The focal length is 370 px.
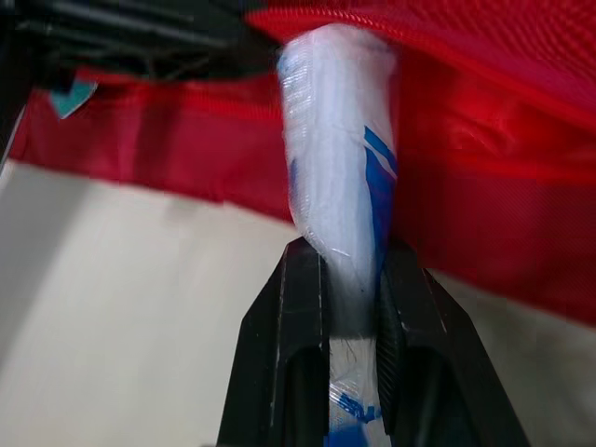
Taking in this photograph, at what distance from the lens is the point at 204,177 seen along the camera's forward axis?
0.153 meters

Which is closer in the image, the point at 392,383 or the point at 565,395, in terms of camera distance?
the point at 392,383

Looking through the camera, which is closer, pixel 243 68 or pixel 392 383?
pixel 392 383

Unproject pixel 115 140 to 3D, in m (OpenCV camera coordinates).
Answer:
(-0.092, -0.039, 0.178)

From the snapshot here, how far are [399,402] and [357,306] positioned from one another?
0.018 meters

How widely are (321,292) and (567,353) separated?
7.3cm

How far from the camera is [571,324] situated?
9.2cm

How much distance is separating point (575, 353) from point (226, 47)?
121mm

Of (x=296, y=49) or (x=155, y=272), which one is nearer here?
(x=296, y=49)

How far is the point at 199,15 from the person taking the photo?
0.320ft

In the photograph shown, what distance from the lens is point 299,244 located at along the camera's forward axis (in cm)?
7.7

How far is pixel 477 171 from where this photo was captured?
10.4cm

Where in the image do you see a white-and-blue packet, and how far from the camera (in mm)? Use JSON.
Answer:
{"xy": [340, 140], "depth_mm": 77}

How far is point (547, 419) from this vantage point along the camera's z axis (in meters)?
0.089

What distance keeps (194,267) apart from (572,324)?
125mm

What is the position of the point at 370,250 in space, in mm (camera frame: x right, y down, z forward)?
(13, 6, 71)

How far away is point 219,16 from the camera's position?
0.098 meters

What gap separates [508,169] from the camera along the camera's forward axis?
0.101 m
